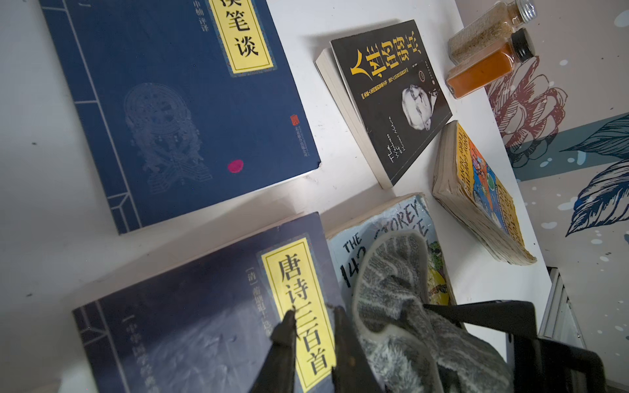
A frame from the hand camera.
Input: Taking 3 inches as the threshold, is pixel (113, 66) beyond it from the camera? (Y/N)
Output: Y
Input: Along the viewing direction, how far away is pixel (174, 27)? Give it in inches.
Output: 5.6
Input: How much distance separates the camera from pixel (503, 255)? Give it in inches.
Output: 13.3
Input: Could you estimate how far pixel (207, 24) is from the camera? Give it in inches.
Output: 6.0
